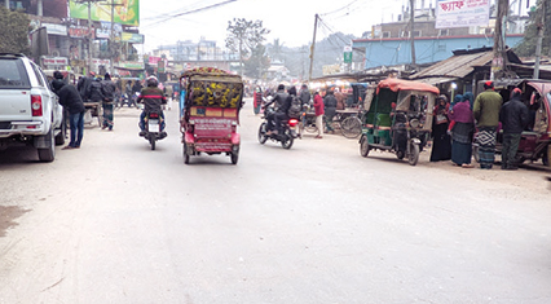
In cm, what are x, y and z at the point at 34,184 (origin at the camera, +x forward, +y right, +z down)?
(819, -387, 51)

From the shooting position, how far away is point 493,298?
4040 mm

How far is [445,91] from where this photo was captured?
2367 centimetres

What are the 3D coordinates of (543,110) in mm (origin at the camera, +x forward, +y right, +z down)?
(11607, 6191, -959)

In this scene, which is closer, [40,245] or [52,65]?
[40,245]

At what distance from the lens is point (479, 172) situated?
11304 millimetres

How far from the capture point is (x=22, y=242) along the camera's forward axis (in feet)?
17.2

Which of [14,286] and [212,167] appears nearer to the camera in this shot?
[14,286]

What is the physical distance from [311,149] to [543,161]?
6172 millimetres

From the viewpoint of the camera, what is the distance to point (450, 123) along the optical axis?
475 inches

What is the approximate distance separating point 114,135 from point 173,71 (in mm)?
58559

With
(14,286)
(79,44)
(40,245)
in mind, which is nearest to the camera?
(14,286)

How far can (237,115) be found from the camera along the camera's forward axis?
11050 mm

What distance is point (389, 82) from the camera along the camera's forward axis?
12524mm

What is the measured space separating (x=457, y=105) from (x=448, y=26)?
58.0 feet

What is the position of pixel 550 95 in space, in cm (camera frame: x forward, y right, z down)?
(1168, 639, -133)

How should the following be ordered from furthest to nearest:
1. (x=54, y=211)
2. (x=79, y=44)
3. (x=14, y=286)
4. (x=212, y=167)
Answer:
(x=79, y=44) → (x=212, y=167) → (x=54, y=211) → (x=14, y=286)

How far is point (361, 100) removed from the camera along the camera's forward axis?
24.5 metres

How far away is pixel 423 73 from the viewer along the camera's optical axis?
2164cm

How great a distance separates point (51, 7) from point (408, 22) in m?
39.3

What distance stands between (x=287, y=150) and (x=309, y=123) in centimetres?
683

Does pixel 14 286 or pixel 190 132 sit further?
pixel 190 132

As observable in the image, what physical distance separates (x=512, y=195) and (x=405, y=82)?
4868 millimetres
